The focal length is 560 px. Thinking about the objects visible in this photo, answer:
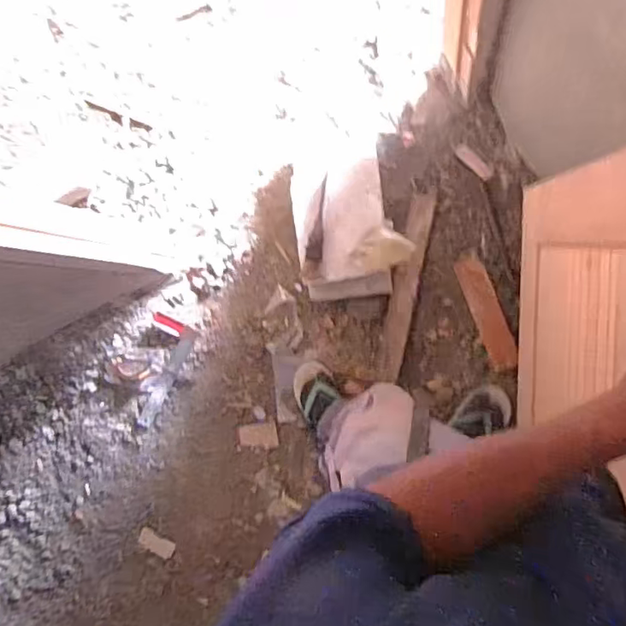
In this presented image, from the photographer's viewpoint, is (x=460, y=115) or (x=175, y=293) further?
(x=175, y=293)

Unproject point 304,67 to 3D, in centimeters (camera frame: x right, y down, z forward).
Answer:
(-2.3, -63.3, 143.4)

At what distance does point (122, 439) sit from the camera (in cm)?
151.6

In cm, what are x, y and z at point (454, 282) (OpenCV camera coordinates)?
(34.8, -7.5, 136.6)

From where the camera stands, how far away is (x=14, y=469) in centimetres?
156.6

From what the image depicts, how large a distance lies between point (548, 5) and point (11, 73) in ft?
4.706

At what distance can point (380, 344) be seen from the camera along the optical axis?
1391mm

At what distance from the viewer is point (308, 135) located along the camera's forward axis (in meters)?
1.427

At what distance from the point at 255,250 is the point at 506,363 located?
691 mm

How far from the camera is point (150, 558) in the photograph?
5.011 ft

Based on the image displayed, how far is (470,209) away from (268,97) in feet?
1.980

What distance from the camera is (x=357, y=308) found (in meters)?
1.401

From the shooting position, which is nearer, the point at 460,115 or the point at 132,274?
the point at 460,115

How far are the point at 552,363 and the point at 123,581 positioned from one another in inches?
50.84

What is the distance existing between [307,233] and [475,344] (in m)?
0.496

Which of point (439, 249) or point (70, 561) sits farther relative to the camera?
point (70, 561)

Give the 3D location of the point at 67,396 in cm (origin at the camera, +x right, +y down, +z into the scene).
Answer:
(-67.3, 22.8, 151.9)

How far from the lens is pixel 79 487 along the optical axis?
1.549 m

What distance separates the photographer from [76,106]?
1528 millimetres

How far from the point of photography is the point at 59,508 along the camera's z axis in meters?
1.551

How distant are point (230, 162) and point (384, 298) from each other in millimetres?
542
